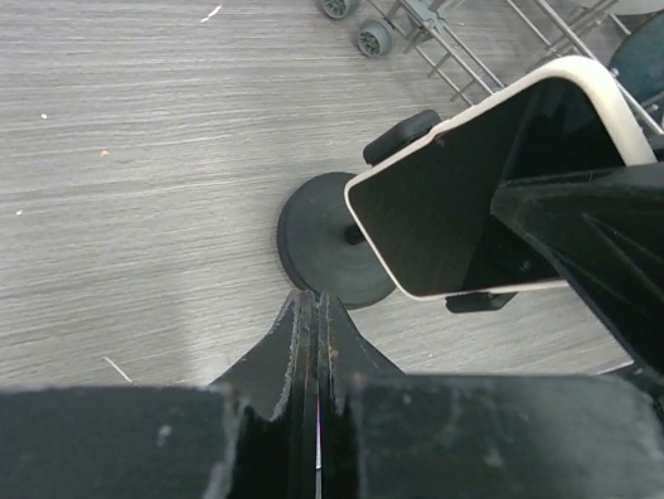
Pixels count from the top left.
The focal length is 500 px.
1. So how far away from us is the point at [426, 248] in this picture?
~0.235m
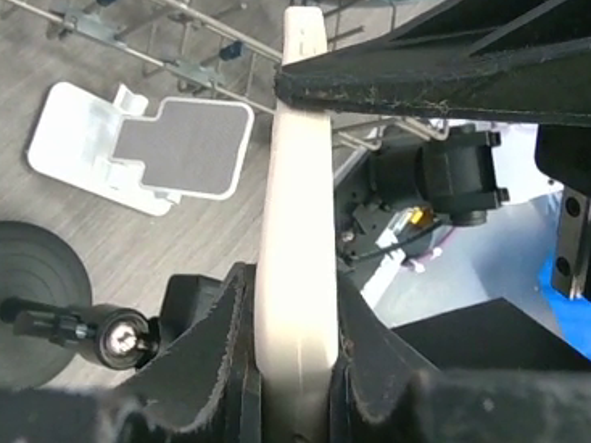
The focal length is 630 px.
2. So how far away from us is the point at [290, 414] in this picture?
~0.089m
